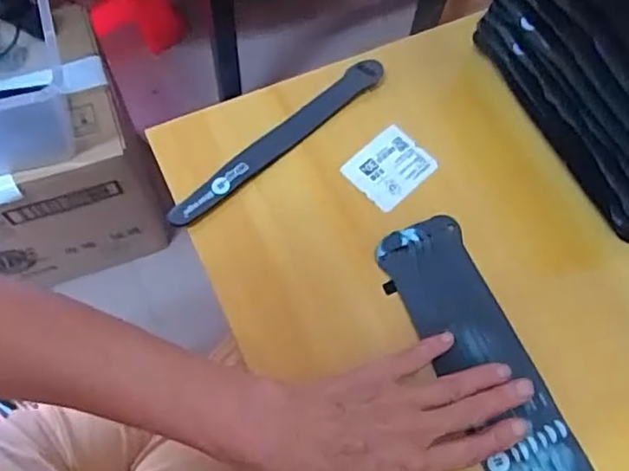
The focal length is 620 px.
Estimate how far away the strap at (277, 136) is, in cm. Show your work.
Edge pixels: (169, 223), (380, 63)
Physical span ≈ 19.5 cm
Span in pixels = √((380 - 169)² + (223 - 63)²) = 265 px
Distance from the camera = focal length × physical span / span in pixels = 620 × 19.5 / 265 = 45.6 cm
